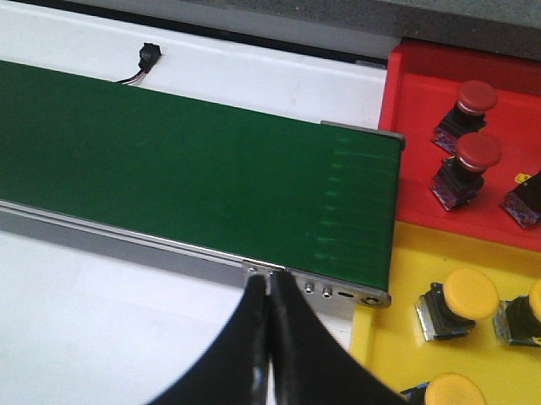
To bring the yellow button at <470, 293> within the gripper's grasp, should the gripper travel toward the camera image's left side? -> no
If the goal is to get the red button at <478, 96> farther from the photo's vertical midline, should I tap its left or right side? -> left
